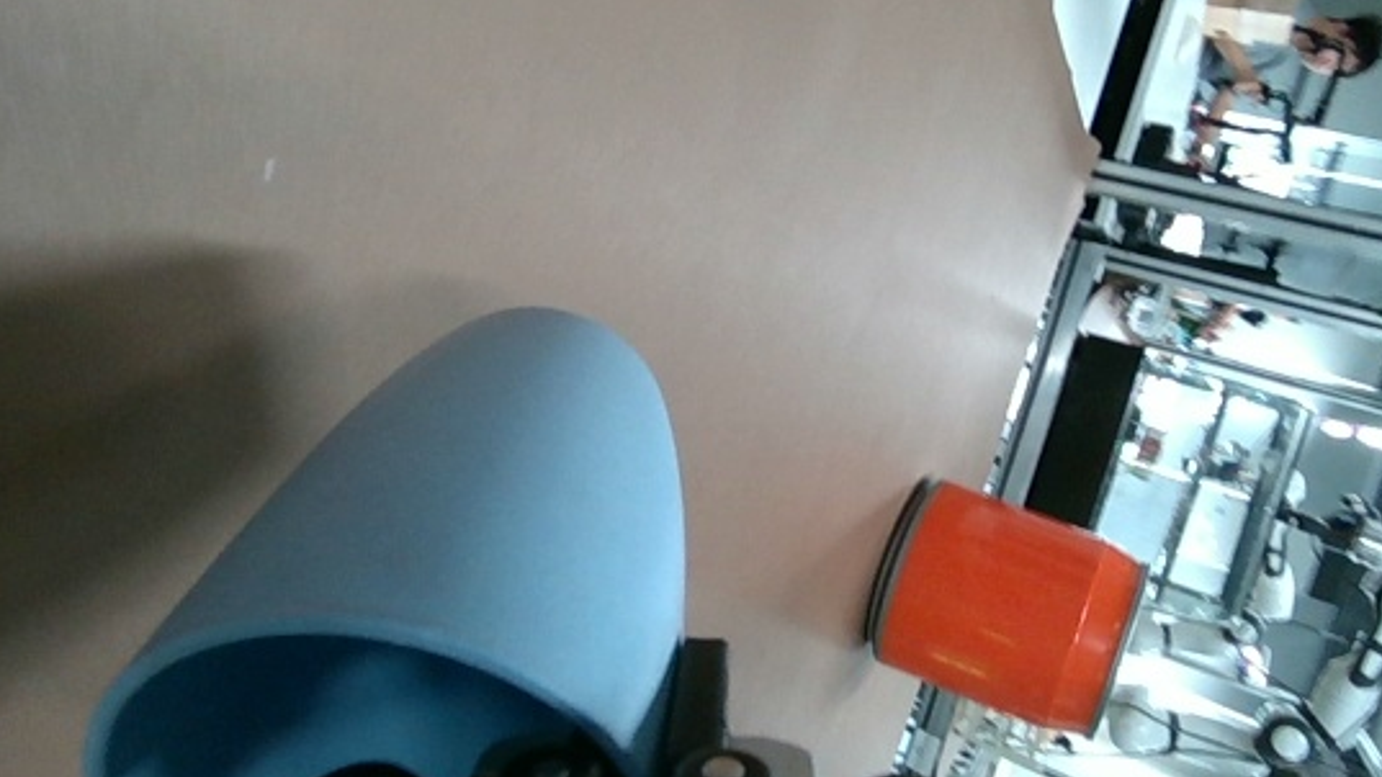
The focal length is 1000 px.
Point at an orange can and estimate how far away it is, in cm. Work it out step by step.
Position in the image: (1002, 603)
Endpoints: (969, 697), (1035, 513)
Apparent size = √((1035 − 969)² + (697 − 513)²) = 195 px
Physical size ≈ 17.0 cm
Distance = focal length × physical size ÷ apparent size = 1000 × 17.0 ÷ 195 = 87.2 cm
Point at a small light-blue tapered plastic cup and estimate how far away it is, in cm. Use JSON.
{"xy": [456, 585], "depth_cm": 11.9}
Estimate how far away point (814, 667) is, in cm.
76.4
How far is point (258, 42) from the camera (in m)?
0.190
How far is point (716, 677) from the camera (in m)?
0.148
